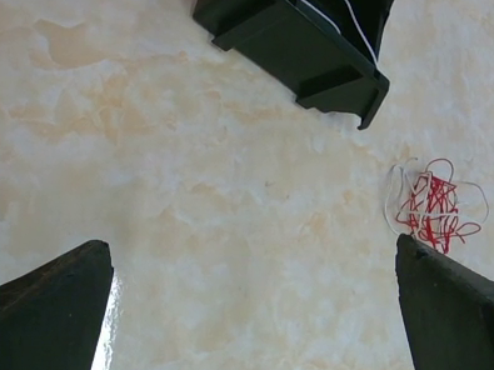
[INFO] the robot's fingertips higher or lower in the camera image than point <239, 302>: higher
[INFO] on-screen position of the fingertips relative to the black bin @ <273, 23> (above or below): below
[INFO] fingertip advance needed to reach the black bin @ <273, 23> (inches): 8
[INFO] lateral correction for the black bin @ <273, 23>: right
